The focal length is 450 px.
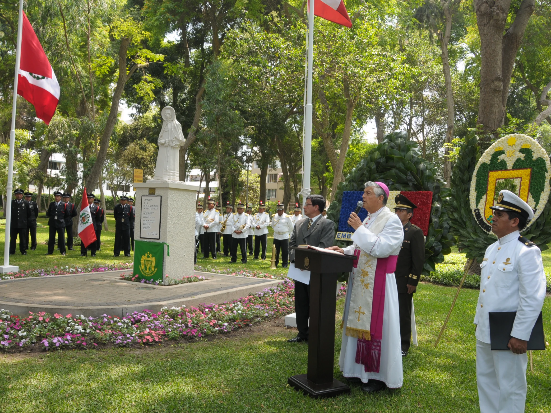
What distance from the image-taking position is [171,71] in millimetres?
23512

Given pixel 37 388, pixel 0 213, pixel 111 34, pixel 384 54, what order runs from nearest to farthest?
1. pixel 37 388
2. pixel 384 54
3. pixel 111 34
4. pixel 0 213

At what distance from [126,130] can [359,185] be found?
30367 millimetres

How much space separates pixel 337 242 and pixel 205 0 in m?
18.4

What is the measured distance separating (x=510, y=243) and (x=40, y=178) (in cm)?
3174

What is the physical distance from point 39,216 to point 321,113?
27.3 meters

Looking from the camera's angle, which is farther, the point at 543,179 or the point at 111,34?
the point at 111,34

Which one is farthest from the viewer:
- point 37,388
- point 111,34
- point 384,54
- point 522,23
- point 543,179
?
point 111,34

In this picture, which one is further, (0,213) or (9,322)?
(0,213)

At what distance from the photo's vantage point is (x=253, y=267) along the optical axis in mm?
13162

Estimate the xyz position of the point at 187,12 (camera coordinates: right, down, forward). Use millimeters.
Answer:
(-4243, -9348, 21628)

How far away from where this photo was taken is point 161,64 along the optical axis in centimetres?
2497

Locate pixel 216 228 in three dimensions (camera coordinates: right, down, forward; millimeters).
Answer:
(-2024, 768, 15446)

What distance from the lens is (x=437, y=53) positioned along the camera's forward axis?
27.3 metres

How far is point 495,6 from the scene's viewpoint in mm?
10546

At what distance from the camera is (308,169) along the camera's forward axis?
7.29 m

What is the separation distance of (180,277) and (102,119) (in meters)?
14.9

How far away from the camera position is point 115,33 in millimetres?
19131

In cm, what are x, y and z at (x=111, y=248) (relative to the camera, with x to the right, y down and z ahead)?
(-640, 163, 1757)

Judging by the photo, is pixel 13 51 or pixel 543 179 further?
pixel 13 51

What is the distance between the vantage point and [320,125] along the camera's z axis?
822 inches

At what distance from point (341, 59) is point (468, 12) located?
34.7 ft

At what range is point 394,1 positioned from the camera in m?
19.7
